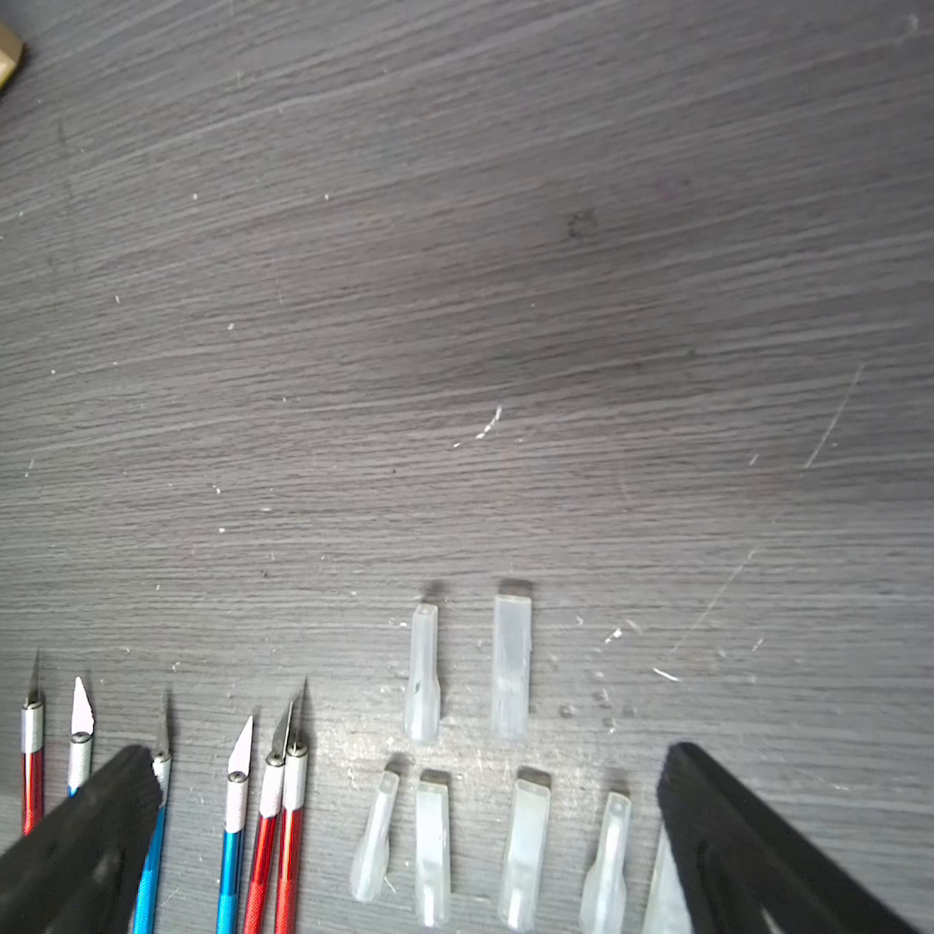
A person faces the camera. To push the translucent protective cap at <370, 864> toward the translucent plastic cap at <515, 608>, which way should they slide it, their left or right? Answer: left
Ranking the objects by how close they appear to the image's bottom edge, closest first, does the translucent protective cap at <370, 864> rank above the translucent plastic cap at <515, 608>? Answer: yes
